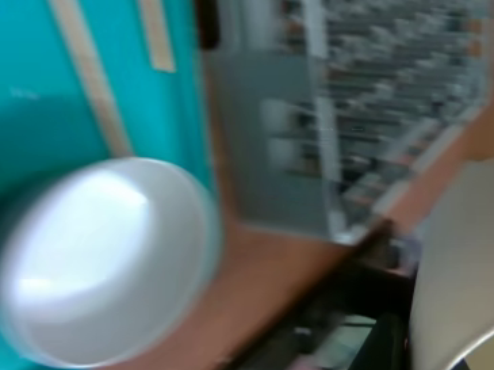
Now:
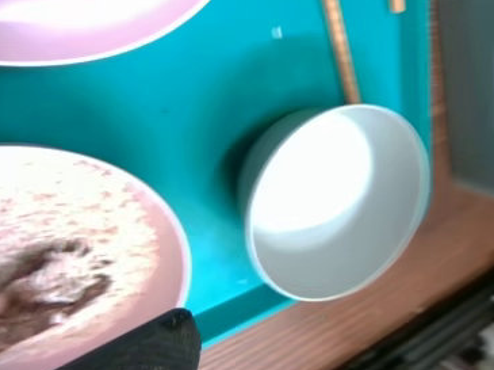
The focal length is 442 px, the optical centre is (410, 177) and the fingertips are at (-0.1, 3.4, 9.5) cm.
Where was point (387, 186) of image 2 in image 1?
[170, 236]
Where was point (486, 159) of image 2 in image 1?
[269, 199]
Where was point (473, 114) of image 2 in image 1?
[251, 159]
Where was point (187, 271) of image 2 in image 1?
out of view
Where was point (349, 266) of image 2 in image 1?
[136, 323]
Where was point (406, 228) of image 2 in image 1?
[193, 276]
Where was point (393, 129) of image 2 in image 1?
[168, 180]
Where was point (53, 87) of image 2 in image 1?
out of view
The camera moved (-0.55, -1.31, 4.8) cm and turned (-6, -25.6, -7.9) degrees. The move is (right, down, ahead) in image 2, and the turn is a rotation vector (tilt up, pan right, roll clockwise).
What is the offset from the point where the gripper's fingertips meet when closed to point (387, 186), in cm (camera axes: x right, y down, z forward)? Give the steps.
Match in image 1: (170, 236)
Lens distortion: small
With the camera's turn undone = (170, 236) rotated by (6, 25.6, 7.9) degrees = (386, 168)
Parallax in y = 168 − 186 = -18 px
Pixels from centre = 168 − 177 = -9 px
Depth = (focal length × move down − pixels from centre × move ahead) ÷ parallax = (442 × (-1.31) − (-9) × 4.8) ÷ (-18) = (-579.02 − (-43.2)) ÷ (-18) = -535.82 ÷ (-18) = 29.8 cm
Right of the camera = (x − centre x) × depth ÷ focal length = (387 − 410) × 29.8 ÷ 442 = -1.6 cm
Down from the camera = (y − centre y) × depth ÷ focal length = (186 − 177) × 29.8 ÷ 442 = 0.6 cm
From the fingertips = (right, down, depth) − fingertips = (-1.6, 0.6, 29.8) − (-0.1, 3.4, 9.5) = (-1.5, -2.8, 20.3) cm
Would the fingertips close on that exact spot? no
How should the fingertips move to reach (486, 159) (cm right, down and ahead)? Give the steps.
Match in image 1: (269, 199)
Lens distortion: small, but the shift is too small to rely on once the turn is undone
Estimated depth ≈ 34.2 cm
Right of the camera = (x − centre x) × depth ÷ focal length = (486 − 410) × 34.2 ÷ 442 = 5.9 cm
Down from the camera = (y − centre y) × depth ÷ focal length = (159 − 177) × 34.2 ÷ 442 = -1.4 cm
From the fingertips = (right, down, depth) − fingertips = (5.9, -1.4, 34.2) − (-0.1, 3.4, 9.5) = (6.0, -4.8, 24.7) cm
Would the fingertips close on that exact spot? no
